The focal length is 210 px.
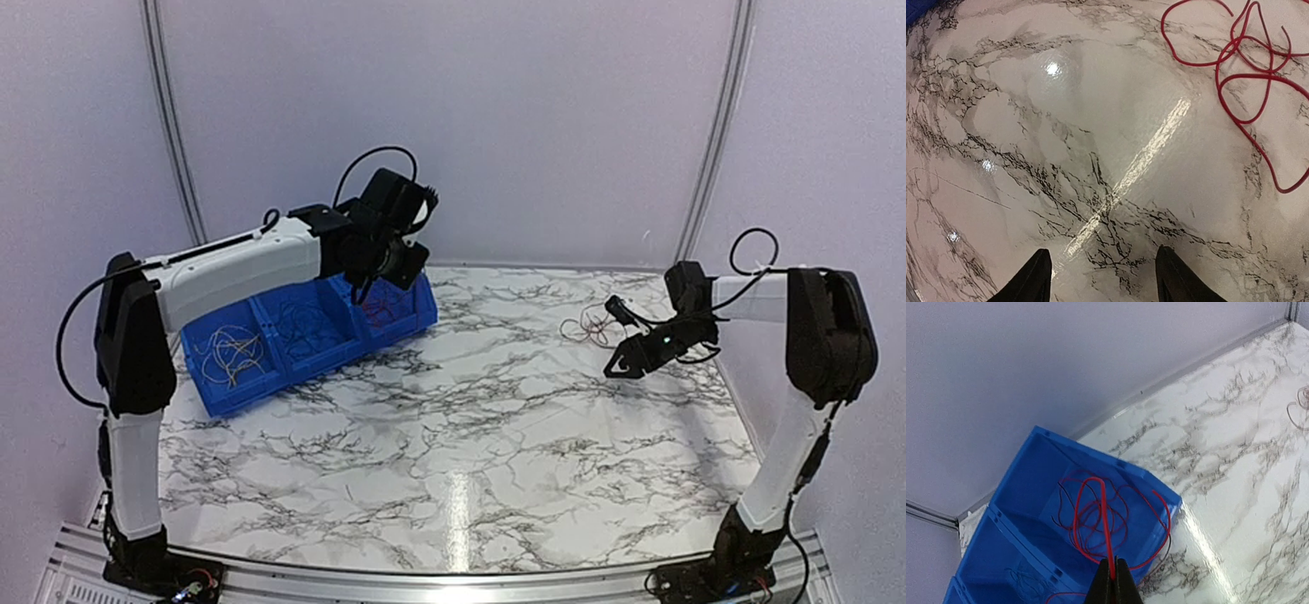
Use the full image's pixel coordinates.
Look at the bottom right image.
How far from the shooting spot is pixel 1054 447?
35.1cm

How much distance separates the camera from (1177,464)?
32.8cm

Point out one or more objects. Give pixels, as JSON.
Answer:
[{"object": "red cable", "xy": [1104, 516]}]

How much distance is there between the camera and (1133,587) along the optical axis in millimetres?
66

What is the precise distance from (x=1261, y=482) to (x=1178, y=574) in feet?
0.591

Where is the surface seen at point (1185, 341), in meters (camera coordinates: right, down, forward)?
(0.151, -0.235, 0.371)

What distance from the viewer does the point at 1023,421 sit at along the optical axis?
14.86 inches

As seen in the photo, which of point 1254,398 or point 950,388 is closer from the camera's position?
point 950,388

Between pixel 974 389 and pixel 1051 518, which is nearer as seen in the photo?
pixel 974 389

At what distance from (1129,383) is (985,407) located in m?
0.276

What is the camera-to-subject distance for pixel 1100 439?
0.409 m

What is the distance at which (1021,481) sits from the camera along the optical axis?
32.3 cm

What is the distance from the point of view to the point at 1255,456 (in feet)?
0.919

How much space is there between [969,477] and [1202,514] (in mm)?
486

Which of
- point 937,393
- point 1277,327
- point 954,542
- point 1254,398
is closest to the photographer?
point 937,393

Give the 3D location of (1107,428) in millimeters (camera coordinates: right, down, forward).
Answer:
(-7, -56, 414)

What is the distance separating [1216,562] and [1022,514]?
313 mm

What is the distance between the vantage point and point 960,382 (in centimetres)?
26.4
